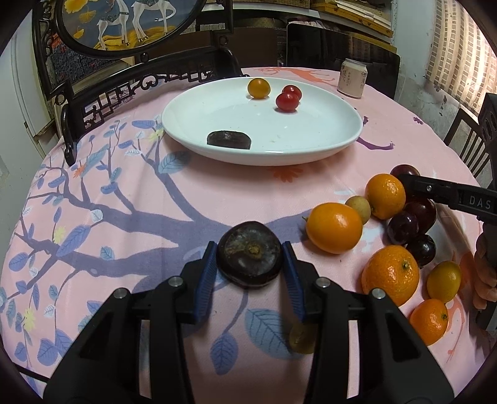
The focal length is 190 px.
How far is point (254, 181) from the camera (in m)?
0.17
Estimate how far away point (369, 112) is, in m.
0.30
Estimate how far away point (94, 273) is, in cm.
10.9
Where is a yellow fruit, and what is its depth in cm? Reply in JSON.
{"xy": [359, 204], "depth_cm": 13.1}
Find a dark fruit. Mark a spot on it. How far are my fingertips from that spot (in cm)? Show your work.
Where the fingertips would meet: pixel (248, 246), depth ~ 13.1 cm
Dark fruit: pixel (249, 250), depth ~ 10.6 cm
Forward = object depth - fingertip depth = 10.6 - 13.1 = -2.5 cm
Right of the fingertips ~ 0.0 cm
Down from the fingertips ~ -0.4 cm
Total distance = sqrt(forward**2 + right**2 + down**2) = sqrt((-2.5)**2 + 0.0**2 + (-0.4)**2) = 2.5 cm
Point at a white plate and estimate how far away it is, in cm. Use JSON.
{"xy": [325, 124], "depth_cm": 23.6}
